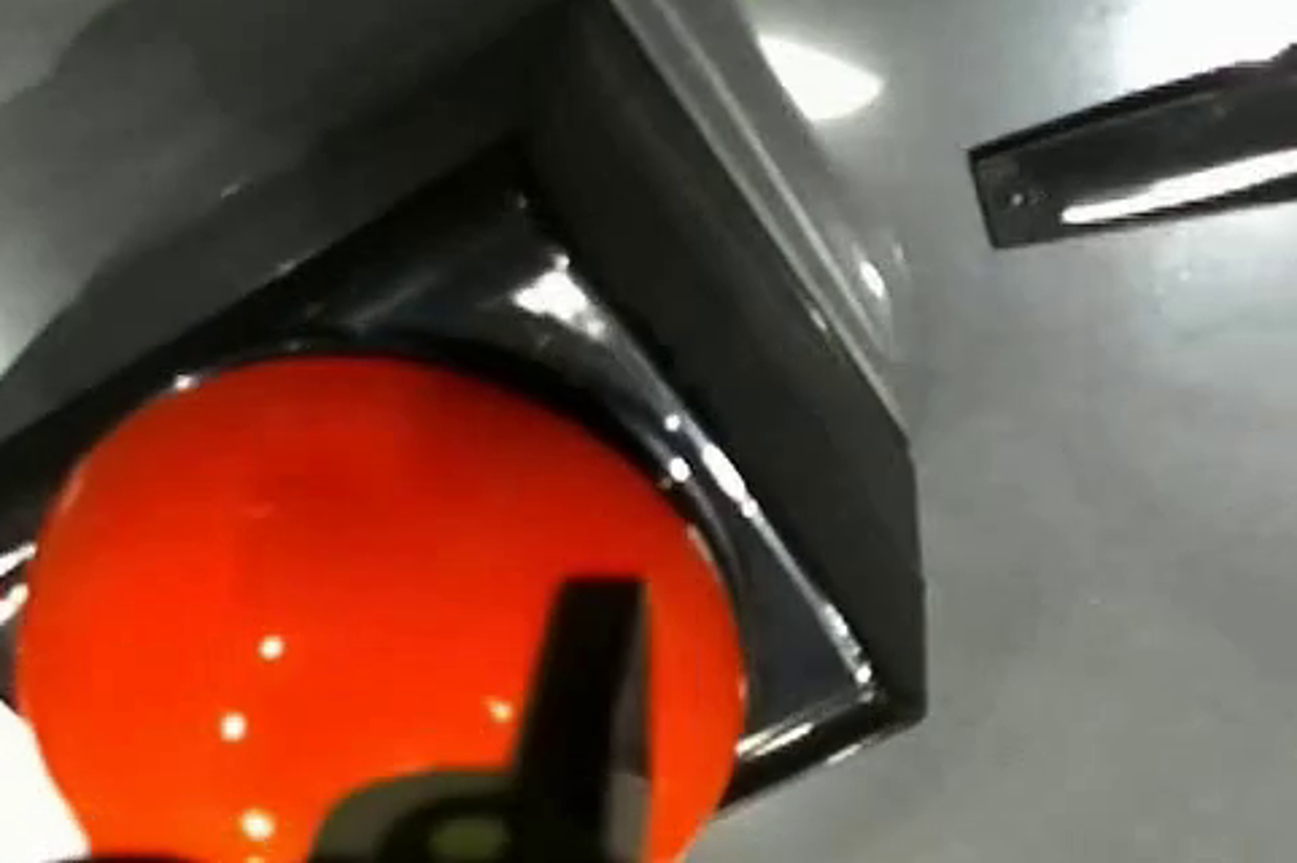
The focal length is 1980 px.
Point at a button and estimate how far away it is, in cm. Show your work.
Position in the image: (314, 562)
Opposite edges: (16, 652), (728, 594)
Span in the image = √((728 - 16)² + (652 - 594)²) = 714 px
Physical span ≈ 8.4 cm
Distance = focal length · physical span / span in the image = 1980 · 8.4 / 714 = 23.3 cm
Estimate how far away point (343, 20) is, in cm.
29.5
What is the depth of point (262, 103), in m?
0.301
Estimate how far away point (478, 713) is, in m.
0.221
